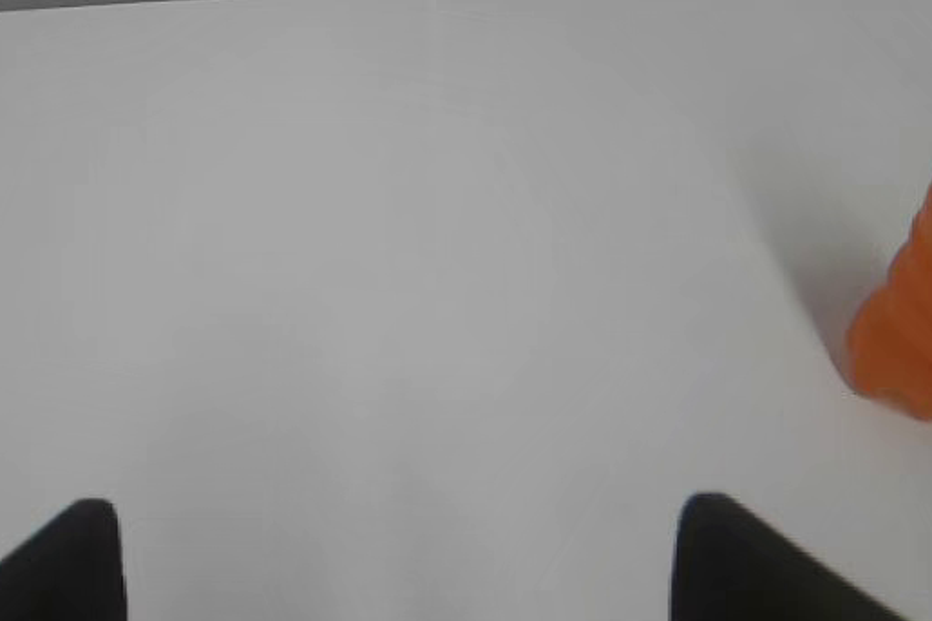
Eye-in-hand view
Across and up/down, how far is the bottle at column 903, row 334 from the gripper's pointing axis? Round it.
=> 23 centimeters to the right, 8 centimeters down
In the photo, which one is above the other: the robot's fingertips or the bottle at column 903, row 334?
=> the bottle at column 903, row 334
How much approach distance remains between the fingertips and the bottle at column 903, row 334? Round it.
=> 27 centimeters
